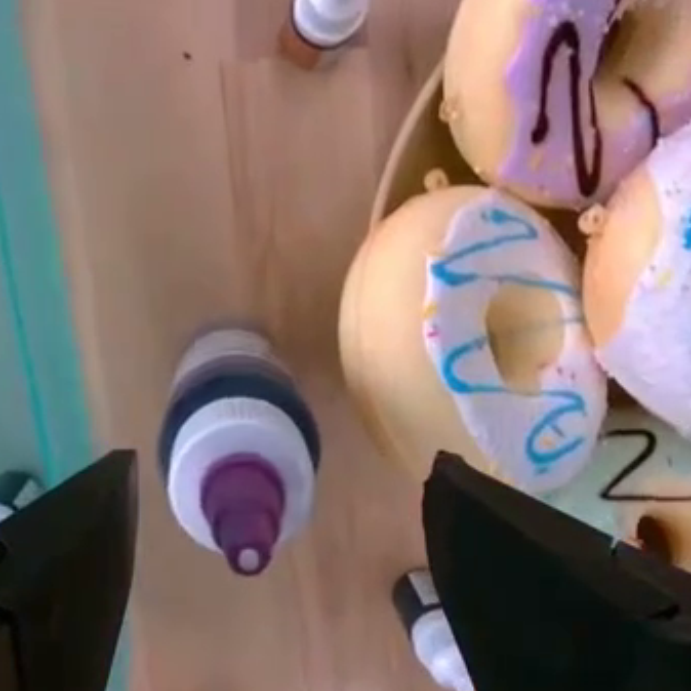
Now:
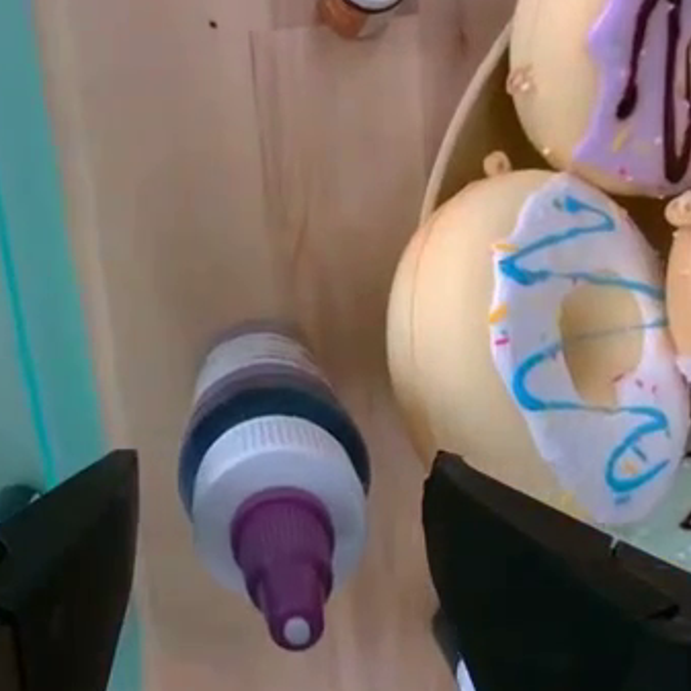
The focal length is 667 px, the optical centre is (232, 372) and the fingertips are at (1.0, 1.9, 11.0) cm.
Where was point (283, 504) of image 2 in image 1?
[243, 467]
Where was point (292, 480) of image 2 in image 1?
[251, 446]
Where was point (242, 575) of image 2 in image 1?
[209, 525]
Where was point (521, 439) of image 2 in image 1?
[452, 418]
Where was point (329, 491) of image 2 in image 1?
[282, 455]
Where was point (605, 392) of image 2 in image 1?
[530, 378]
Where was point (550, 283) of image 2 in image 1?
[477, 284]
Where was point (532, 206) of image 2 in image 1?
[460, 218]
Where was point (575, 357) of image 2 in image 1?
[502, 349]
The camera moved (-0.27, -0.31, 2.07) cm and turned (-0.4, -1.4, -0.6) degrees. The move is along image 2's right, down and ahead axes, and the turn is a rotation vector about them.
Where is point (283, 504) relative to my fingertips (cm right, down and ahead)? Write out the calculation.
Match in image 1: (243, 467)
Lens distortion: small
With the camera's turn undone = (243, 467) rotated by (0.4, 1.4, 0.6) degrees = (258, 463)
Disparity in y = 463 − 504 = -41 px
Pixels from centre = 463 − 372 = 91 px
Depth = (focal length × move down − pixels from centre × move ahead) / disparity = (667 × (-0.31) − 91 × 2.07) / (-41) = (-206.77 − 188.37) / (-41) = -395.14 / (-41) = 9.6 cm
Right of the camera = (x − centre x) × depth / focal length = (283 − 232) × 9.6 / 667 = 0.7 cm
Down from the camera = (y − centre y) × depth / focal length = (504 − 372) × 9.6 / 667 = 1.9 cm
Offset = (right, down, depth) − fingertips = (0.7, 1.9, 9.6) − (1.0, 1.9, 11.0) = (-0.3, 0.0, -1.4) cm
Between the fingers? yes
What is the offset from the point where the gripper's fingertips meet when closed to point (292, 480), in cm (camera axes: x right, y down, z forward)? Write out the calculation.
Match in image 1: (251, 446)
Lens distortion: small
With the camera's turn undone = (251, 446) rotated by (0.4, 1.4, 0.6) degrees = (267, 442)
Disparity in y = 442 − 480 = -38 px
Pixels from centre = 442 − 372 = 70 px
Depth = (focal length × move down − pixels from centre × move ahead) / disparity = (667 × (-0.31) − 70 × 2.07) / (-38) = (-206.77 − 144.9) / (-38) = -351.67 / (-38) = 9.3 cm
Right of the camera = (x − centre x) × depth / focal length = (292 − 232) × 9.3 / 667 = 0.8 cm
Down from the camera = (y − centre y) × depth / focal length = (480 − 372) × 9.3 / 667 = 1.5 cm
Offset = (right, down, depth) − fingertips = (0.8, 1.5, 9.3) − (1.0, 1.9, 11.0) = (-0.2, -0.4, -1.7) cm
Between the fingers? yes
